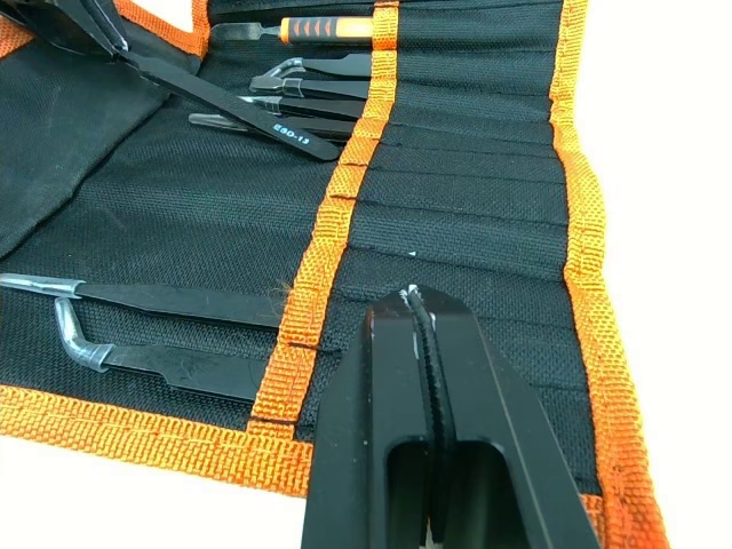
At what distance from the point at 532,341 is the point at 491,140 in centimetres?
8.0

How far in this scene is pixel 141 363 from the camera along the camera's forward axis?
10.1cm

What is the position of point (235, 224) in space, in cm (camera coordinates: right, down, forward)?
(-3.9, -1.3, 13.2)

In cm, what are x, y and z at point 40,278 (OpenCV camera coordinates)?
(-8.4, 0.2, 11.5)

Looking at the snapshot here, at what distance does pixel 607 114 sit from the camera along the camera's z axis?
164mm

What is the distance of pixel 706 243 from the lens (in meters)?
0.12

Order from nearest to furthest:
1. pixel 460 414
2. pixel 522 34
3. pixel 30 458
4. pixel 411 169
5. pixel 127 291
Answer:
1. pixel 460 414
2. pixel 30 458
3. pixel 127 291
4. pixel 411 169
5. pixel 522 34

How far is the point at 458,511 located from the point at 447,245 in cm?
7.3

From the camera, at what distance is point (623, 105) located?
16.8 cm

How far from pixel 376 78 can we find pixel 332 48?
0.087ft

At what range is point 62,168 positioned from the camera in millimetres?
144

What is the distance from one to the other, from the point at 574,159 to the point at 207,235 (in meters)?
0.12

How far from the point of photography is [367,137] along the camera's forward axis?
6.09 inches

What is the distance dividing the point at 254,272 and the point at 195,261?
0.02m

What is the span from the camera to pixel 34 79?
0.506ft

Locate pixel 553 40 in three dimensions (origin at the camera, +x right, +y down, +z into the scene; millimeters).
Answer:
(69, -86, 170)

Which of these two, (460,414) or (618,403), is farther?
(618,403)

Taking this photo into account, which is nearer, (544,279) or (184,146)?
(544,279)

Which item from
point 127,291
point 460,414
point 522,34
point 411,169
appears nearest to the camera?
point 460,414

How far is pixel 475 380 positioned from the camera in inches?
2.62

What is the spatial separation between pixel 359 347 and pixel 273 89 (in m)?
0.14

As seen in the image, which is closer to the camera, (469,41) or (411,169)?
(411,169)

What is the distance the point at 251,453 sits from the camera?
3.52 inches
